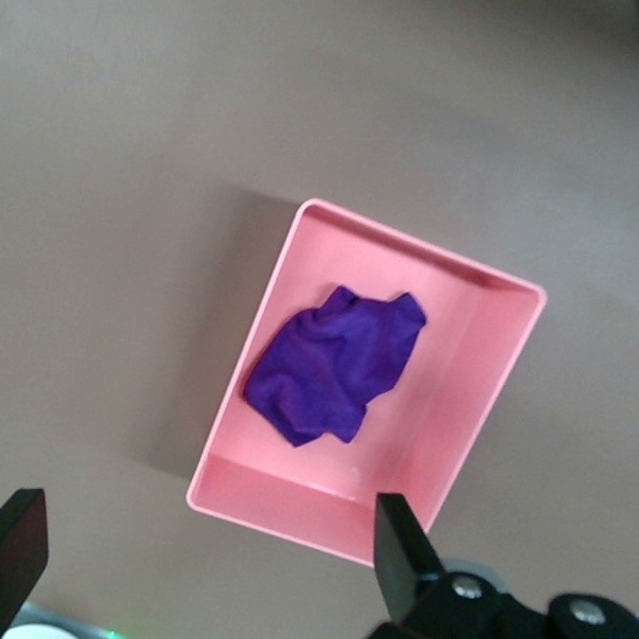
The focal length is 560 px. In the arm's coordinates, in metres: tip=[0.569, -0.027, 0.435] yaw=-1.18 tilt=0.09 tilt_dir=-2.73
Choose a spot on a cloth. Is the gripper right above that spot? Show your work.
Cloth: pixel (336, 364)
Going straight down, the gripper lands at: (237, 271)
Gap right in the picture ≈ 0.101 m
Gap up in the picture ≈ -0.093 m
Picture right, in the arm's axes = (cos(yaw), sin(yaw)) = (cos(-1.18), sin(-1.18)) = (0.381, -0.925)
Picture up, in the arm's axes = (-sin(yaw), cos(yaw)) = (0.925, 0.381)
Move = gap right × picture right + gap up × picture up = 0.101 × (0.381, -0.925) + (-0.093) × (0.925, 0.381) = (-0.048, -0.129) m
Goal = tip + move = (0.569, -0.027) + (-0.048, -0.129) = (0.521, -0.156) m
Length of the move = √((-0.048)² + (-0.129)²) = 0.138 m
Lined up (within 0.02 m)? 0.138 ≥ 0.02, so no
